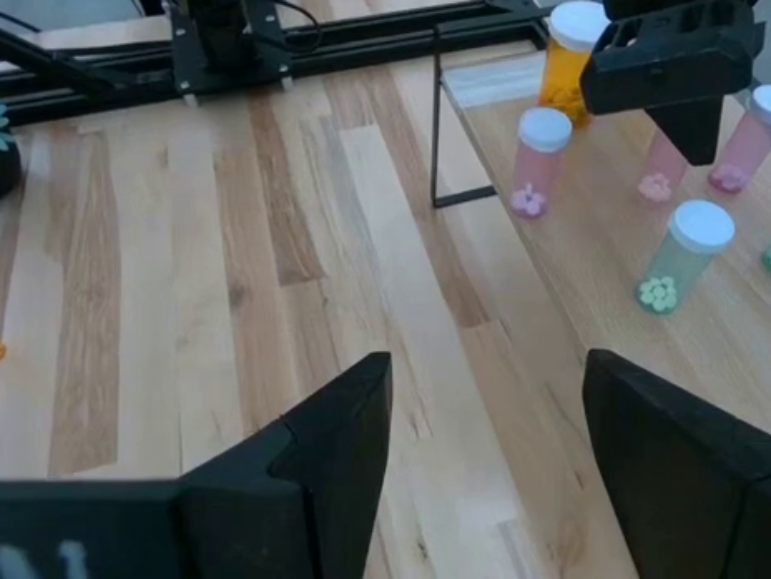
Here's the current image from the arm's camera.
The white cap seen at column 700, row 222 sits 23.9 cm from the camera.
The width of the white cap seen at column 700, row 222 is 2.7 cm.
